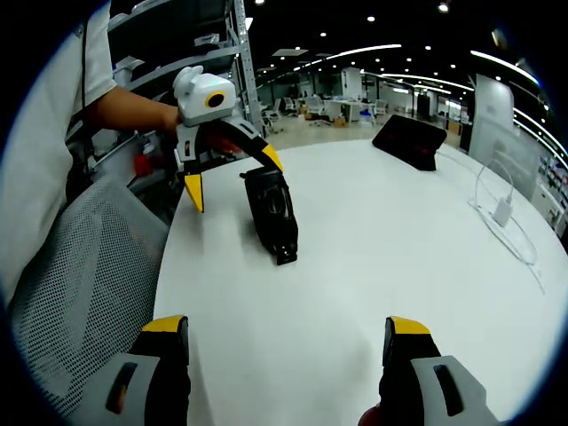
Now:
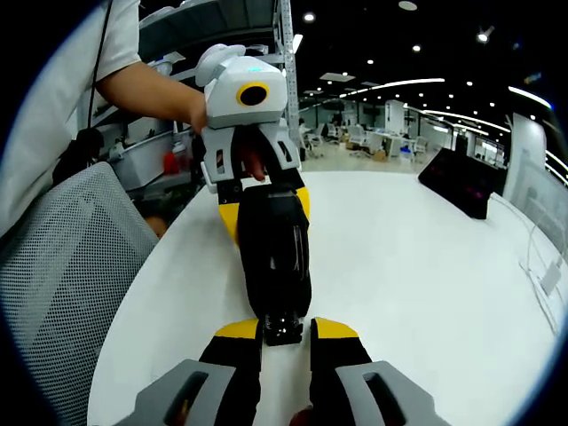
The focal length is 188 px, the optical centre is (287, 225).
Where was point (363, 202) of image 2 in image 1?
[324, 169]
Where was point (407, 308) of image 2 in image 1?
[364, 233]
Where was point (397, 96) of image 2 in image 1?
[352, 63]
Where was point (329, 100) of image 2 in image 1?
[284, 75]
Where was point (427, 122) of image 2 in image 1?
[386, 85]
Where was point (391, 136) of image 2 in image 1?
[350, 102]
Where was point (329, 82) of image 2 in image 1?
[282, 57]
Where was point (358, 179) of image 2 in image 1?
[318, 151]
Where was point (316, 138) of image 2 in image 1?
[274, 113]
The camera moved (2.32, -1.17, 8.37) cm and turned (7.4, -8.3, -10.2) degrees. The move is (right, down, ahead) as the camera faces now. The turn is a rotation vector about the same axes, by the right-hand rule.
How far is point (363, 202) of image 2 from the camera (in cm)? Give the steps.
Same point in image 1: (324, 169)
Lens distortion: small
Without the rotation = (324, 169) rotated by (-7.4, 8.3, 10.2) degrees = (359, 203)
Disparity in x = 359 - 363 = -4 px, too small to triangulate
Depth: about 29.5 cm
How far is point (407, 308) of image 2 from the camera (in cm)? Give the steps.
Same point in image 1: (364, 233)
Lens distortion: too large to triangulate
Depth: about 12.3 cm
